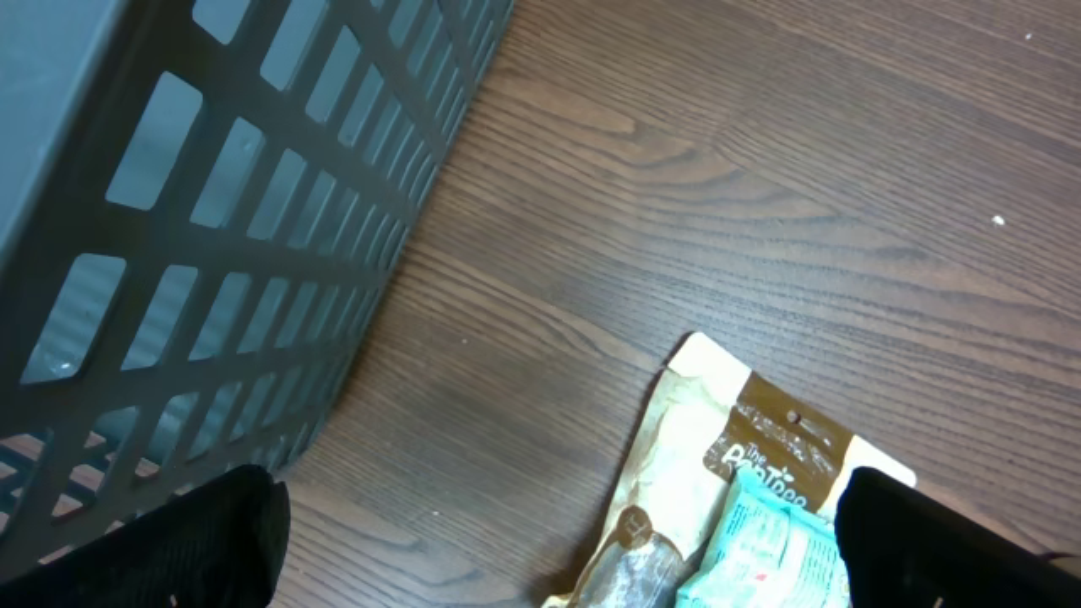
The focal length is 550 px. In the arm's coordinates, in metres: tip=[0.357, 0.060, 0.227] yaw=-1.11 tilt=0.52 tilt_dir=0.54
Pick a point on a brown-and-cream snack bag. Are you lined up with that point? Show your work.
Brown-and-cream snack bag: pixel (727, 423)
Spot straight below the gripper: (558, 386)
Offset right in the picture: about 0.096 m
Offset up in the picture: about -0.018 m
Picture right, in the arm's axes = (cos(yaw), sin(yaw)) = (cos(-1.11), sin(-1.11)) = (0.445, -0.896)
Picture up, in the arm's axes = (-sin(yaw), cos(yaw)) = (0.896, 0.445)
Move = offset right * picture right + offset up * picture up = 0.096 * (0.445, -0.896) + (-0.018) * (0.896, 0.445) = (0.027, -0.094) m
Target = tip + move = (0.357, 0.060) + (0.027, -0.094) = (0.384, -0.034) m
Distance to move = sqrt(0.027^2 + (-0.094)^2) = 0.098 m
Lined up (within 0.02 m)? 0.098 >= 0.02, so no
